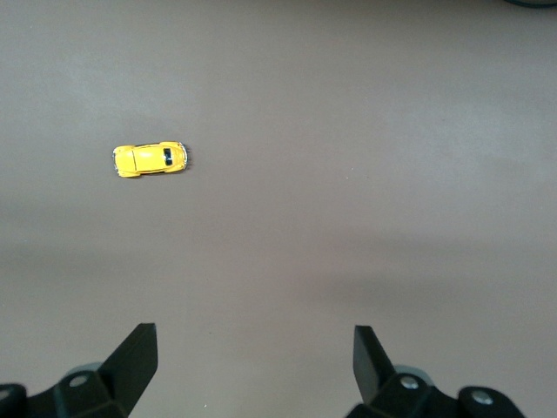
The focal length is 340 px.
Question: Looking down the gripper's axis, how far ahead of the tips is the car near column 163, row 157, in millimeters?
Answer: Depth-wise, along the approach, the car near column 163, row 157 lies in front of the fingers by 339 mm.

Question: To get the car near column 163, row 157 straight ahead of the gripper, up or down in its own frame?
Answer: To aim directly at the car near column 163, row 157, the end effector must shift, in its own frame, up.

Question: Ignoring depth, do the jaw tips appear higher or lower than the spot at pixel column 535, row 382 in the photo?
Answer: The jaw tips are higher in the photo.

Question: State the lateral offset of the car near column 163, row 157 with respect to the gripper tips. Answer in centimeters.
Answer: The left/right gap between the gripper fingers and the car near column 163, row 157 measures 15.7 cm to the left.

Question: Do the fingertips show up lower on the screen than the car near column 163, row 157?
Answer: Yes.

